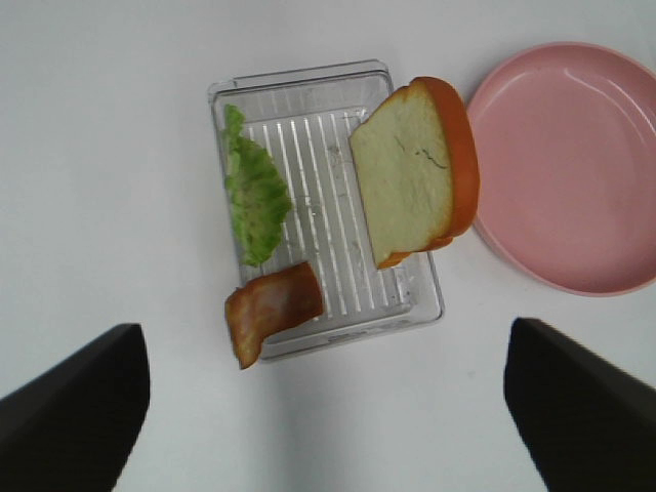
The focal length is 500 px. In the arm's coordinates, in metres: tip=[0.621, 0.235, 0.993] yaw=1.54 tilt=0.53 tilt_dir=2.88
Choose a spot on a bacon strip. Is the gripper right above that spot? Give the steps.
Bacon strip: pixel (277, 301)
Where the gripper would land: (270, 318)
Error right in the image: about 0.005 m
Error up in the image: about 0.011 m
Image right, in the arm's axes = (cos(yaw), sin(yaw)) = (cos(1.54), sin(1.54)) = (0.031, 1.000)
Image up, in the arm's axes = (-sin(yaw), cos(yaw)) = (-1.000, 0.031)
Move = error right * image right + error up * image up = 0.005 * (0.031, 1.000) + 0.011 * (-1.000, 0.031) = (-0.011, 0.005) m
Goal = tip + move = (0.621, 0.235) + (-0.011, 0.005) = (0.610, 0.240) m
Length of the move = sqrt((-0.011)^2 + 0.005^2) = 0.012 m
Lined up (within 0.02 m)? 0.012 < 0.02, so yes
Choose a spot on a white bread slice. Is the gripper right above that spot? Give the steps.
White bread slice: pixel (413, 148)
Where the gripper would land: (270, 318)
Error right in the image: about 0.080 m
Error up in the image: about 0.106 m
Image right, in the arm's axes = (cos(yaw), sin(yaw)) = (cos(1.54), sin(1.54)) = (0.031, 1.000)
Image up, in the arm's axes = (-sin(yaw), cos(yaw)) = (-1.000, 0.031)
Move = error right * image right + error up * image up = 0.080 * (0.031, 1.000) + 0.106 * (-1.000, 0.031) = (-0.104, 0.083) m
Goal = tip + move = (0.621, 0.235) + (-0.104, 0.083) = (0.517, 0.318) m
Length of the move = sqrt((-0.104)^2 + 0.083^2) = 0.133 m
Lined up (within 0.02 m)? 0.133 >= 0.02, so no
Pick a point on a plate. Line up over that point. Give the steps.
Plate: pixel (564, 118)
Where the gripper would land: (270, 318)
Error right in the image: about 0.246 m
Error up in the image: about 0.171 m
Image right, in the arm's axes = (cos(yaw), sin(yaw)) = (cos(1.54), sin(1.54)) = (0.031, 1.000)
Image up, in the arm's axes = (-sin(yaw), cos(yaw)) = (-1.000, 0.031)
Move = error right * image right + error up * image up = 0.246 * (0.031, 1.000) + 0.171 * (-1.000, 0.031) = (-0.163, 0.251) m
Goal = tip + move = (0.621, 0.235) + (-0.163, 0.251) = (0.458, 0.486) m
Length of the move = sqrt((-0.163)^2 + 0.251^2) = 0.299 m
Lined up before the move (within 0.02 m)? 0.299 >= 0.02, so no
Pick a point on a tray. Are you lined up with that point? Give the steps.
Tray: pixel (301, 113)
Where the gripper would land: (270, 318)
Error right in the image: about 0.021 m
Error up in the image: about 0.164 m
Image right, in the arm's axes = (cos(yaw), sin(yaw)) = (cos(1.54), sin(1.54)) = (0.031, 1.000)
Image up, in the arm's axes = (-sin(yaw), cos(yaw)) = (-1.000, 0.031)
Move = error right * image right + error up * image up = 0.021 * (0.031, 1.000) + 0.164 * (-1.000, 0.031) = (-0.163, 0.026) m
Goal = tip + move = (0.621, 0.235) + (-0.163, 0.026) = (0.458, 0.261) m
Length of the move = sqrt((-0.163)^2 + 0.026^2) = 0.165 m
Lined up (within 0.02 m)? 0.165 >= 0.02, so no
